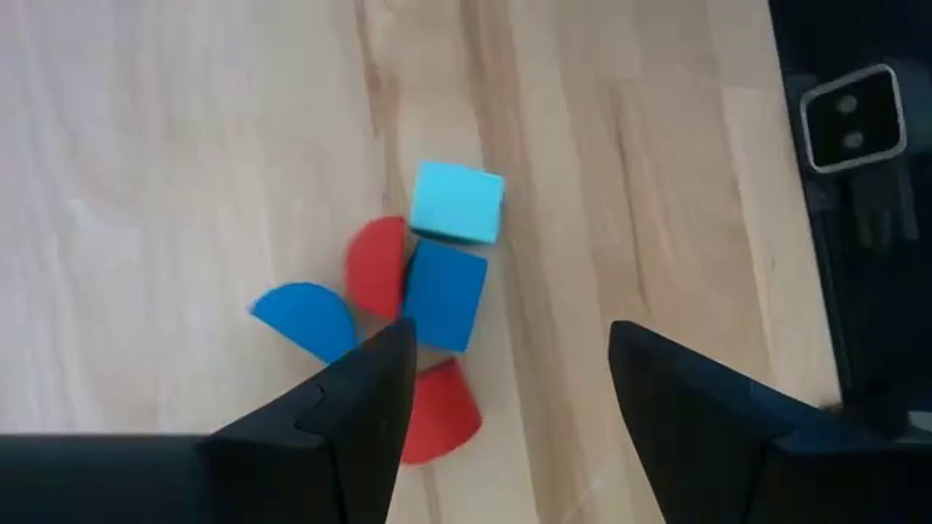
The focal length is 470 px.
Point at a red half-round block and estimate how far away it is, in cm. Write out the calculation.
Pixel: (373, 274)
Opposite edges: (372, 311), (376, 219)
Size in the image = sqrt((376 - 372)**2 + (311 - 219)**2) = 92 px
Actual size ~ 3.3 cm
Distance = focal length * actual size / size in the image = 470 * 3.3 / 92 = 16.9 cm
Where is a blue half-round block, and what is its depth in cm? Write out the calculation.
Pixel: (299, 307)
Opposite edges: (294, 340), (328, 290)
Size in the image = sqrt((328 - 294)**2 + (340 - 290)**2) = 60 px
Actual size ~ 2.1 cm
Distance = focal length * actual size / size in the image = 470 * 2.1 / 60 = 16.4 cm
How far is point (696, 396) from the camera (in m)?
0.07
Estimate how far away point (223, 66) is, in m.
0.19
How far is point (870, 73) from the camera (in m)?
0.23
